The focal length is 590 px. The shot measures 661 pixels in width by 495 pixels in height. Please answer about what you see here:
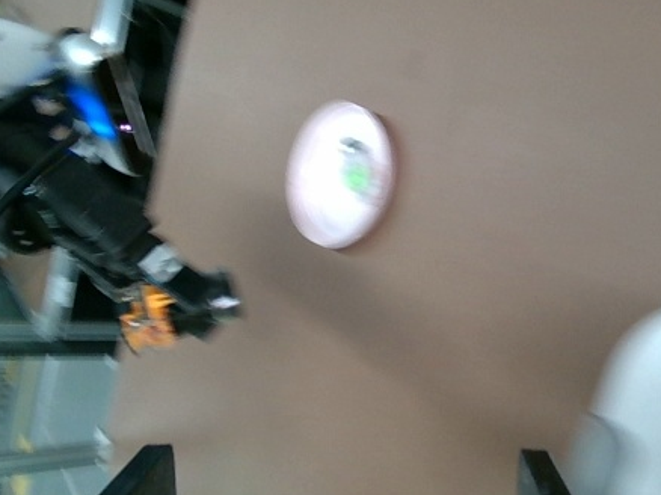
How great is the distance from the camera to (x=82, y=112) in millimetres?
437

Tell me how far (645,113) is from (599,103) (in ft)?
0.144

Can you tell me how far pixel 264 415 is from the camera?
85.8 centimetres

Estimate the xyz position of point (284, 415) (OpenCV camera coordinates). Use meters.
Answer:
(-0.062, 0.234, 0.821)

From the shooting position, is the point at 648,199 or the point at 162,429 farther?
the point at 162,429

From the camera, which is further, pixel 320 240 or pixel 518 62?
pixel 320 240

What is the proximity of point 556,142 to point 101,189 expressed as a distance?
1.270 feet

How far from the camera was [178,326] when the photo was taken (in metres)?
0.482

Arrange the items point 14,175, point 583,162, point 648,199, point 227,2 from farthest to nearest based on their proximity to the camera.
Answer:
point 227,2
point 583,162
point 648,199
point 14,175

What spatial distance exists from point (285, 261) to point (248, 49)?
399 mm

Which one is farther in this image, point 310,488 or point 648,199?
point 310,488

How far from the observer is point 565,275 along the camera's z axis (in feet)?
1.659

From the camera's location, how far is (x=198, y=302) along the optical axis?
464 mm

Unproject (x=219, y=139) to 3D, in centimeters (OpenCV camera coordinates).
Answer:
(-19.4, -19.1, 105.8)

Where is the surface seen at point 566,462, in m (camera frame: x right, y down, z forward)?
(0.204, 0.186, 0.484)

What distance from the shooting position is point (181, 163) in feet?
3.857

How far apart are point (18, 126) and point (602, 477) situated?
426 mm

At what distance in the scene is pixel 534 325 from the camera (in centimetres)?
52.4

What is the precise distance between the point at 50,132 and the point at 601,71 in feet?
1.462

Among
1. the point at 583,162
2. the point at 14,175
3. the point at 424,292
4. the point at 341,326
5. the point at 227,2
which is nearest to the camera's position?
the point at 14,175

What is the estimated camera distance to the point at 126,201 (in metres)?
0.441

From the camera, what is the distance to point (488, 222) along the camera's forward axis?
0.579 m

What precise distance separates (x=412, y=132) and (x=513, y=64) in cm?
14.6
